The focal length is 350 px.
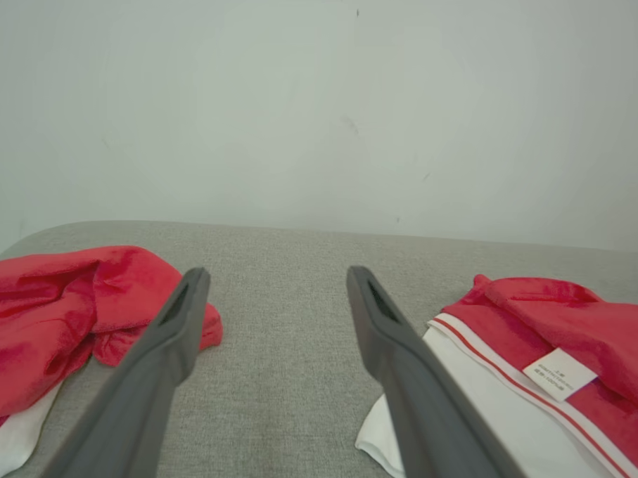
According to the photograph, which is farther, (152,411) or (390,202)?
(390,202)

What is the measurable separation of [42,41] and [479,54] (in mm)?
692

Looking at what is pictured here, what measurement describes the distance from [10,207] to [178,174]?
34.3 centimetres

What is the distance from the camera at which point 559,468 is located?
0.196 meters

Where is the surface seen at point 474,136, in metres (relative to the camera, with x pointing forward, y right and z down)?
(0.655, 0.273, -0.182)

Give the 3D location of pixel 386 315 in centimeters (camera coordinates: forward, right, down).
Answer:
(8.9, 1.6, 1.9)

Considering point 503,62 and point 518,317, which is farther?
point 503,62

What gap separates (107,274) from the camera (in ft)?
0.688

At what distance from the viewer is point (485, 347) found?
0.849 ft

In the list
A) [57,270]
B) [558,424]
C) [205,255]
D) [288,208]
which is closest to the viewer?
[57,270]

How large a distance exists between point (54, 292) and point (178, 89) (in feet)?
1.438

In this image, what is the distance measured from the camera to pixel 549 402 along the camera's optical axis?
0.224 meters

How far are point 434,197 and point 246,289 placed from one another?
522 mm

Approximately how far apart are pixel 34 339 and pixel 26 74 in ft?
1.811

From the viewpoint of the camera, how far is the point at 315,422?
197 mm

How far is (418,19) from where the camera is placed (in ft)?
1.776

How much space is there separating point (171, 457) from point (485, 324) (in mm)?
224

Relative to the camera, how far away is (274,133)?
1.947 ft

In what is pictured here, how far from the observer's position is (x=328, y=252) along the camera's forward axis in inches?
14.41

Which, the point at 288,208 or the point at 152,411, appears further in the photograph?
the point at 288,208

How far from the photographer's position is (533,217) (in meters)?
0.772

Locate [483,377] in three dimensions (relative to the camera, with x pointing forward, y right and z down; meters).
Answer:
(0.241, 0.104, 0.089)

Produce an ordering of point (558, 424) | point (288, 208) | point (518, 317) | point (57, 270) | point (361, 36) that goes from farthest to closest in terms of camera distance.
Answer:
point (288, 208) → point (361, 36) → point (518, 317) → point (558, 424) → point (57, 270)
